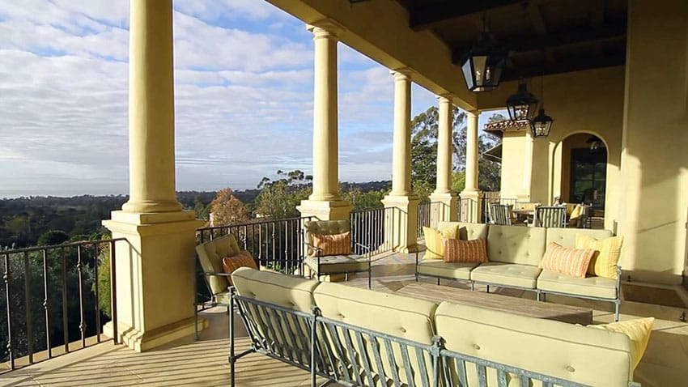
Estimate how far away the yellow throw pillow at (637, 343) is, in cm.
149.8
